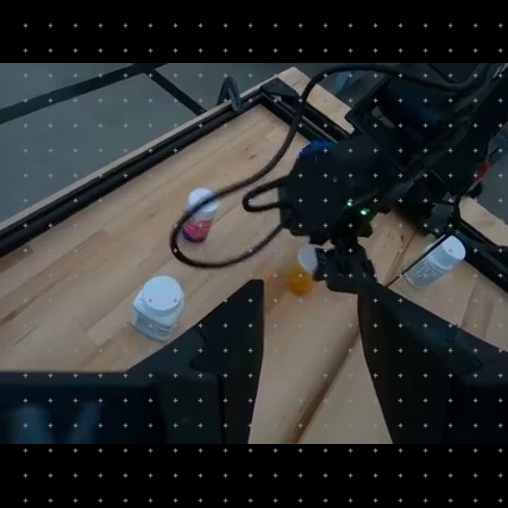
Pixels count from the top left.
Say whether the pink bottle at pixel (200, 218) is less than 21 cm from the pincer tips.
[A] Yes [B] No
[B]

